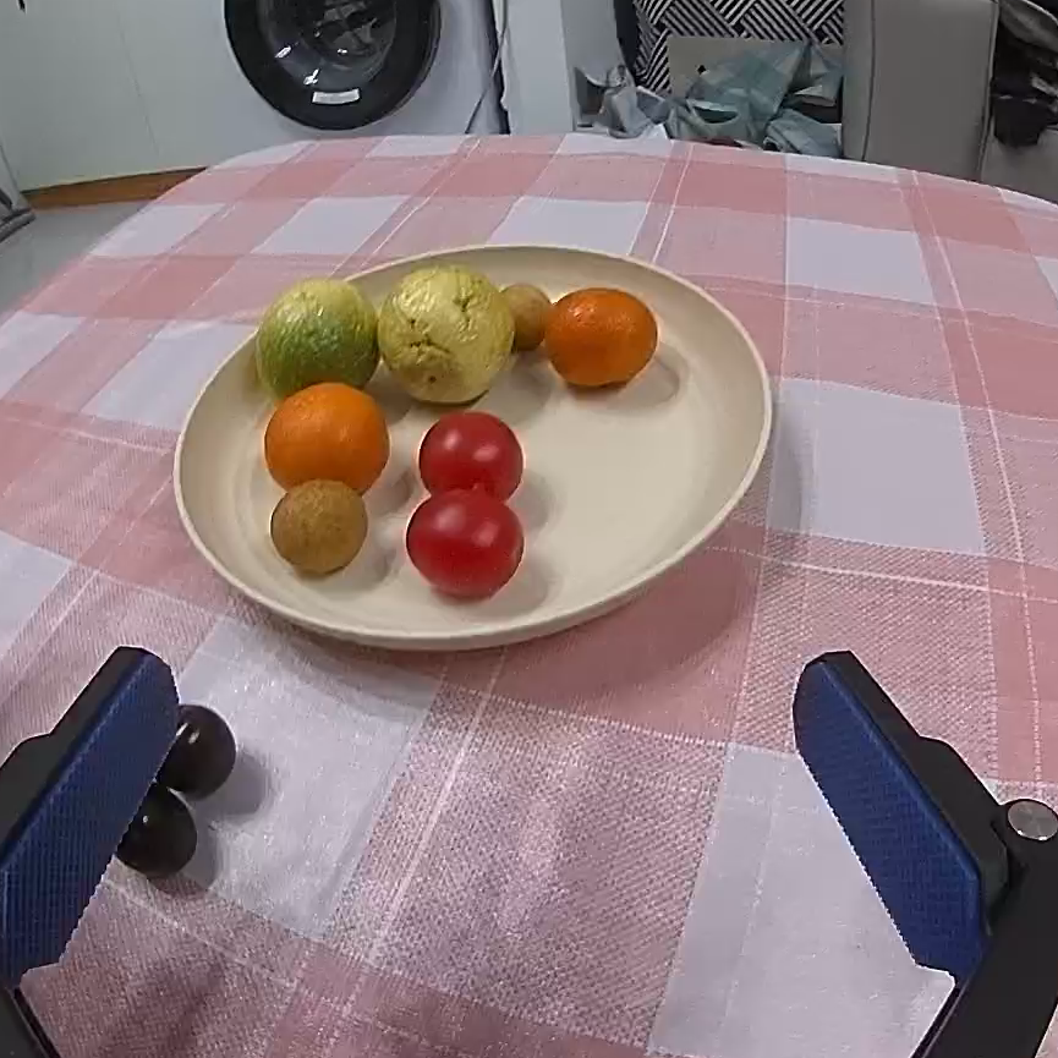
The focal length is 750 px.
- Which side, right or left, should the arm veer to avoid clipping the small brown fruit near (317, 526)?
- right
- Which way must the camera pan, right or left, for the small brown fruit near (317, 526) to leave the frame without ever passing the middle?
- right
